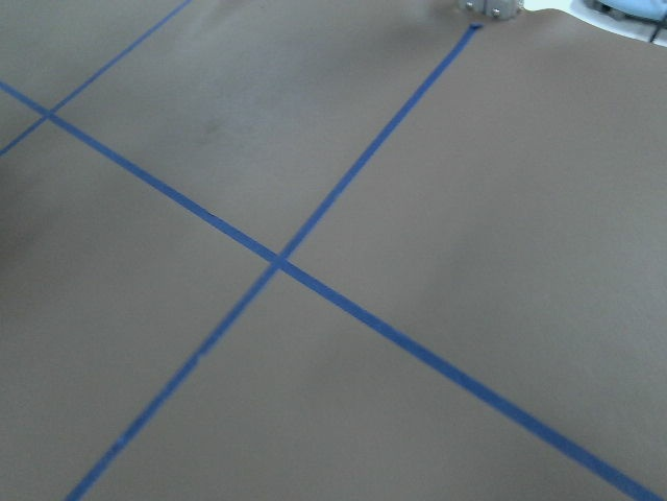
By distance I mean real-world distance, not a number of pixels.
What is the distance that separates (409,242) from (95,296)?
29.1 centimetres

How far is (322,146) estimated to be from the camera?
0.493 m

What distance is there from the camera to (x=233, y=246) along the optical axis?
44.7 centimetres

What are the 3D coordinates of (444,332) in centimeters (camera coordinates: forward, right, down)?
(36.8, 8.4, 6.4)

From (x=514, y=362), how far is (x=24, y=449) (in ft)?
1.257

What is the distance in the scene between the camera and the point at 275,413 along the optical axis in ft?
1.177

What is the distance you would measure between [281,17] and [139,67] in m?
0.196

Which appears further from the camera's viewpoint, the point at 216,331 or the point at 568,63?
the point at 568,63

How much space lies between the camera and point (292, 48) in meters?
0.587

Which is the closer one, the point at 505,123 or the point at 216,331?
the point at 216,331

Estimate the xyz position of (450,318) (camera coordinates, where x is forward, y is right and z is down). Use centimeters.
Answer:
(37.3, 9.0, 5.4)

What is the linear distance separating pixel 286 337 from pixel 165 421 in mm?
111

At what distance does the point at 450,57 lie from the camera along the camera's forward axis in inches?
20.72

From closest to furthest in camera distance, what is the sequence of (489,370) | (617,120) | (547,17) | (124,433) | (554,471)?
(554,471), (489,370), (124,433), (617,120), (547,17)

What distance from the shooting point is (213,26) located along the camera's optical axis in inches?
25.29

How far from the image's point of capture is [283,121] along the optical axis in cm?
52.3

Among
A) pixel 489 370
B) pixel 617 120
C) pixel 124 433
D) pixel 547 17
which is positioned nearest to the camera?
pixel 489 370

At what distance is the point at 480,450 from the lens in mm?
321

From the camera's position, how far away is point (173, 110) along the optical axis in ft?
1.859

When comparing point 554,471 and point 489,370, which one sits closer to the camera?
point 554,471

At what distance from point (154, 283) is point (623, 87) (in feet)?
1.577

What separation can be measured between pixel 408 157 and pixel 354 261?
4.86 inches

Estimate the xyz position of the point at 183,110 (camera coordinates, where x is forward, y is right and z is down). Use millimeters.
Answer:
(563, -176, -162)
